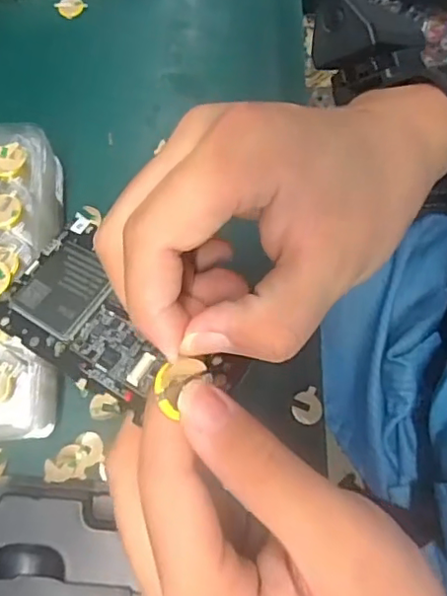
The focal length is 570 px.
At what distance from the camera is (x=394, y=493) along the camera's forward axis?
462 mm

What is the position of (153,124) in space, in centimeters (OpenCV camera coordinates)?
(-5.2, -12.9, 39.5)

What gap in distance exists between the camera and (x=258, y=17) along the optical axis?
1.381ft

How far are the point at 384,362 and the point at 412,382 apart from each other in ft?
0.077

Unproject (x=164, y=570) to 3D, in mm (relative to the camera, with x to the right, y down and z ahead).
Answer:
(-20, 80, 198)

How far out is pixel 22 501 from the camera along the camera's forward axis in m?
0.323

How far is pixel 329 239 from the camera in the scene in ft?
0.644

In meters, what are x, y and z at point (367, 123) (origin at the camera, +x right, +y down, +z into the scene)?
(0.054, -0.068, 0.210)

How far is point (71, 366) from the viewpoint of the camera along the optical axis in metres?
0.245

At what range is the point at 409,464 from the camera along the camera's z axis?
1.497ft

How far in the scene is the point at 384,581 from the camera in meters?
0.198

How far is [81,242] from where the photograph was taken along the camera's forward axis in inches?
11.07

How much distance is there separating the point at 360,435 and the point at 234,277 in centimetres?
30.1

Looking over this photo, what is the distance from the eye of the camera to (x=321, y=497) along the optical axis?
198 millimetres

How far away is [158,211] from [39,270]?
0.406 feet
